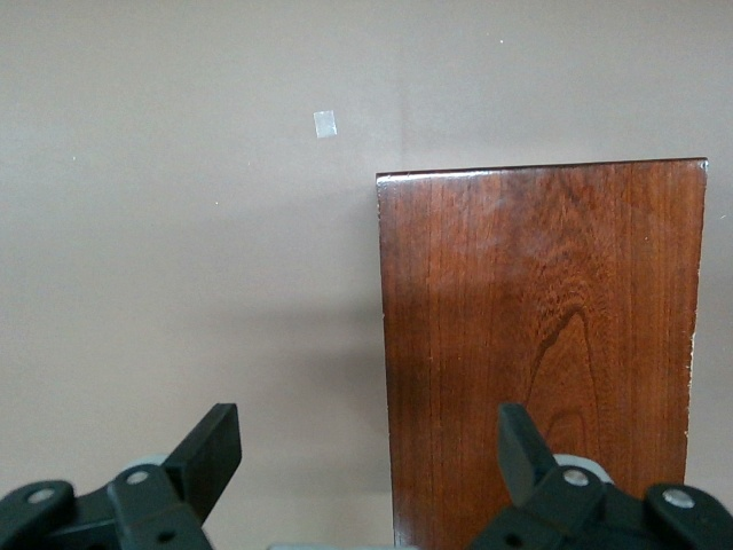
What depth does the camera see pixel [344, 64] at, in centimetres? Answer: 52.4 centimetres
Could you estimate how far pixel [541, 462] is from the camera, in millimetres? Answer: 116 millimetres
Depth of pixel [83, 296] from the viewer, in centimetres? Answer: 57.3 centimetres
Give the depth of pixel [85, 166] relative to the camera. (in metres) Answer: 0.545 metres
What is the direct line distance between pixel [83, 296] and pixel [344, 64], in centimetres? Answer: 44.3 centimetres
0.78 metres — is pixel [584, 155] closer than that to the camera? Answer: yes
